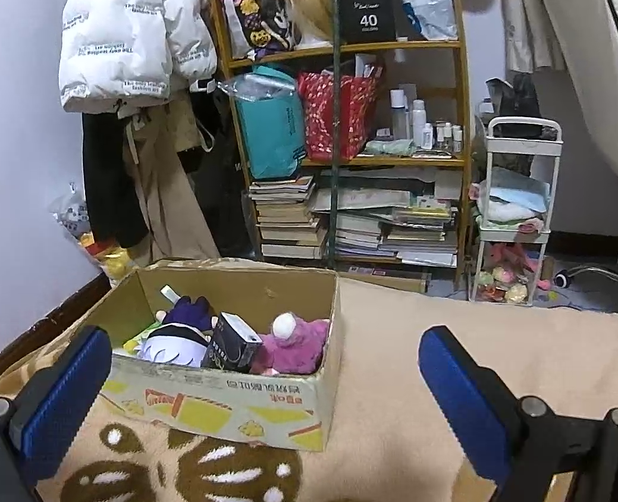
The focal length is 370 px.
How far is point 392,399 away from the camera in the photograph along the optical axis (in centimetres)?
35.4

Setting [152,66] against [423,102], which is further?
[423,102]

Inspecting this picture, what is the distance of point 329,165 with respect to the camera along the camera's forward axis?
1.077 m

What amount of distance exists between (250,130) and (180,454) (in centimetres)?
88.4

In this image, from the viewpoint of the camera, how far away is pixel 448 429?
31.1 centimetres

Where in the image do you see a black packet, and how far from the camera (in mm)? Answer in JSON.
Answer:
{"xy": [231, 343], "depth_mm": 287}

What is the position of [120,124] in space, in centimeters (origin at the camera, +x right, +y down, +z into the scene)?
(-55.5, -37.4, 94.1)

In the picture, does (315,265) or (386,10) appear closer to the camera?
(386,10)

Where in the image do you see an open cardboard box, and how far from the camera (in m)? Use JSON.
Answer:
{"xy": [220, 401], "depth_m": 0.279}

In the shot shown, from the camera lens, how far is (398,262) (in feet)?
3.722

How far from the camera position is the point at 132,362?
27.4 cm

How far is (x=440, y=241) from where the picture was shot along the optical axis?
3.607 ft

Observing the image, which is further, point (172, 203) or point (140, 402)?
point (172, 203)

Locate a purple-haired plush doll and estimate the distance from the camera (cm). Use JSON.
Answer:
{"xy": [181, 323], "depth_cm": 35.9}

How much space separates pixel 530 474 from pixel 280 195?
1095mm

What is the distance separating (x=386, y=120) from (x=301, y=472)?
103.2cm

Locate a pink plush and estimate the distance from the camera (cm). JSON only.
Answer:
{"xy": [294, 340], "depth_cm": 30.1}

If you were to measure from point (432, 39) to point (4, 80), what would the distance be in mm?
1310

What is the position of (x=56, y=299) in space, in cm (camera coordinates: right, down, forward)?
(-92.2, 19.9, 112.1)

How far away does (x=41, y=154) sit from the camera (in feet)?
3.208

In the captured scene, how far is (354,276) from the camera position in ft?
3.964
